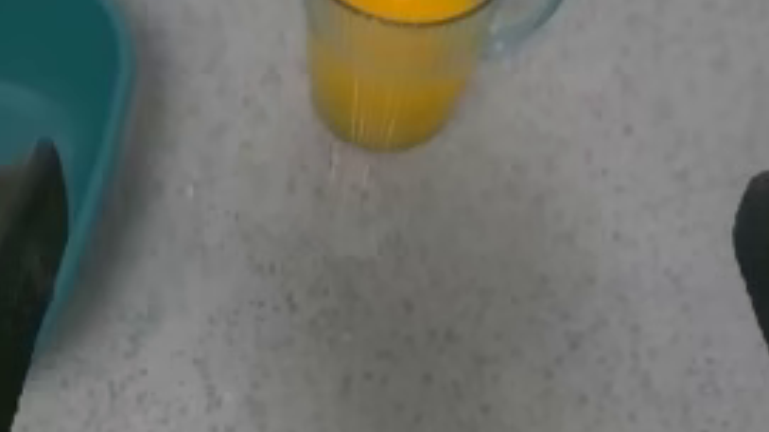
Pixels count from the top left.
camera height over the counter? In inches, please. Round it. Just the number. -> 15
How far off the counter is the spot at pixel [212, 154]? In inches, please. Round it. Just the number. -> 0
